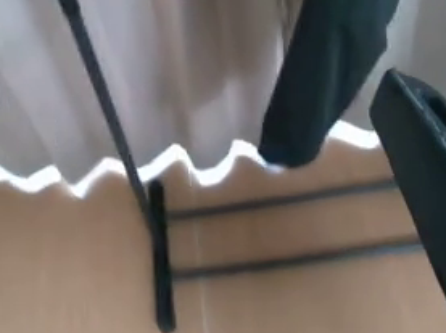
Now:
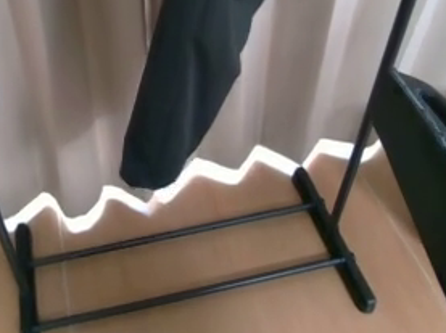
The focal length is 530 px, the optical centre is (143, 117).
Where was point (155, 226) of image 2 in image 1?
[286, 184]
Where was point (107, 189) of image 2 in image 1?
[236, 144]
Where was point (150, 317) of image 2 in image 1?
[278, 276]
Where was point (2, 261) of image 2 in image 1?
[135, 207]
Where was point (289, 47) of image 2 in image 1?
[442, 5]
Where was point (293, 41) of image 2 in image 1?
out of view
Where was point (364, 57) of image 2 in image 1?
out of view
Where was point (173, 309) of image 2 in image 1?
[301, 270]
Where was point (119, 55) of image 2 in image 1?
[254, 19]
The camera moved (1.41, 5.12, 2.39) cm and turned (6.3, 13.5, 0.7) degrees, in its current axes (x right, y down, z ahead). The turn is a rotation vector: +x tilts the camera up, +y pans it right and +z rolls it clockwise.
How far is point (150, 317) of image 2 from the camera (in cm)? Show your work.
Match in image 1: (278, 276)
Lens distortion: small
Without the rotation = (278, 276) rotated by (-6.3, -13.5, -0.7) degrees = (155, 335)
Shift in y = 335 - 317 = 18 px
Pixels from centre = 335 - 117 = 218 px
Depth = (focal length * move down - pixels from centre * move ahead) / shift = (530 * 5.12 - 218 * 2.39) / 18 = (2713.6 - 521.02) / 18 = 2192.58 / 18 = 121.8 cm
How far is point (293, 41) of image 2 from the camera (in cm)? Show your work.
Match in image 1: out of view, so can't triangulate
Estimated depth ≈ 123.7 cm
